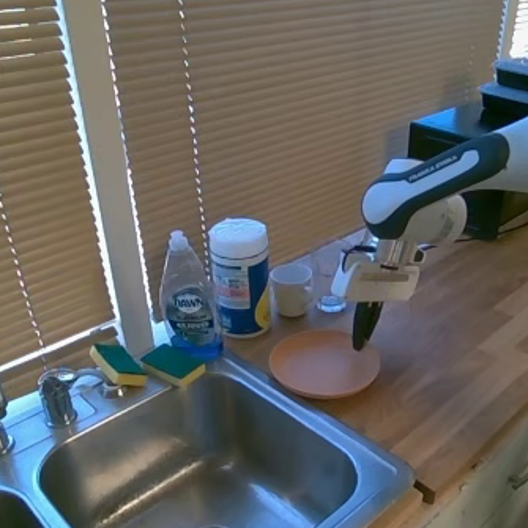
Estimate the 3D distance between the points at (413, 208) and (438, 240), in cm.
11.6
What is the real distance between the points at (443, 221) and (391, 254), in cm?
12.5
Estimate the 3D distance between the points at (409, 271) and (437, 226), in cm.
19.2
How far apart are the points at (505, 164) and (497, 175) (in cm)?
1.8
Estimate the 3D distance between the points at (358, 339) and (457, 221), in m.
0.287
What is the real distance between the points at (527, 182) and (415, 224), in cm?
17.8
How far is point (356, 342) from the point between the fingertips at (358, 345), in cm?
1.2
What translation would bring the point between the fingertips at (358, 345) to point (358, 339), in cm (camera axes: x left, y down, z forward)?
0.1, -1.3, -1.4
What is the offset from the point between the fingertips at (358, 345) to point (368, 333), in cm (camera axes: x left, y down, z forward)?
-1.6, -2.4, -1.2
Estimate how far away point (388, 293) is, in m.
1.145
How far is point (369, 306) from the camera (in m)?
1.132
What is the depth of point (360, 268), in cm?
106.6
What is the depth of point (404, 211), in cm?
92.8
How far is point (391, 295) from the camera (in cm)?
115.3
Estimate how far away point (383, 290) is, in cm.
113.2
